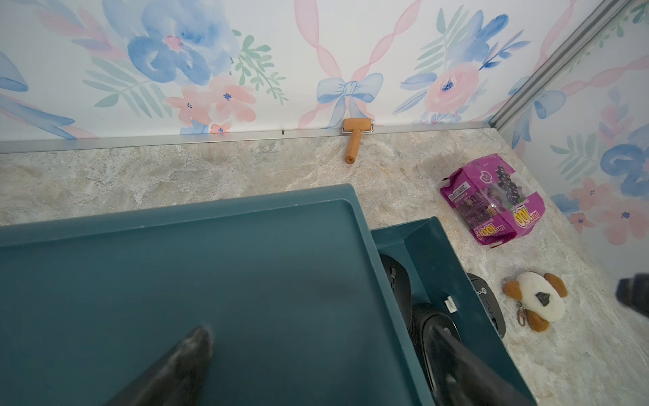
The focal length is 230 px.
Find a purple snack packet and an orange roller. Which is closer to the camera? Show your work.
Purple snack packet: pixel (491, 200), depth: about 40.5 cm
Orange roller: pixel (354, 140), depth: about 46.7 cm
Depths: 40.5 < 46.7
Closer to the camera: purple snack packet
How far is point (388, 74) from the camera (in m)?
0.465
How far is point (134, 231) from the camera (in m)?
0.110
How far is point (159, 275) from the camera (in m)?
0.105
